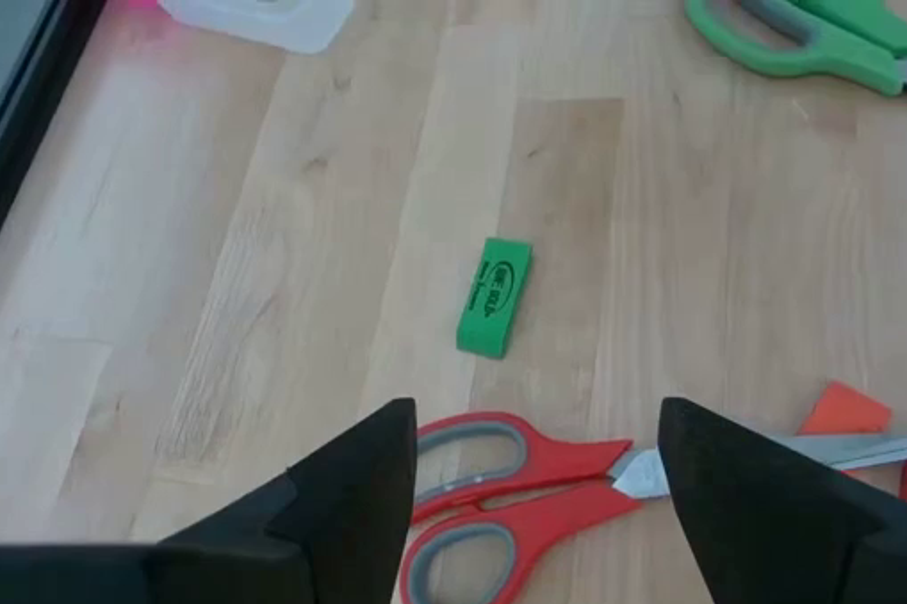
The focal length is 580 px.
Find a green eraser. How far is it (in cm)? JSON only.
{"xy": [494, 296], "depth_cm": 23.3}
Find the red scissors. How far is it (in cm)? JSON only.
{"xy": [512, 510], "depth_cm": 20.0}
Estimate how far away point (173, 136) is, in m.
0.321
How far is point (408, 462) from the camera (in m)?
0.098
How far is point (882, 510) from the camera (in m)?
0.064
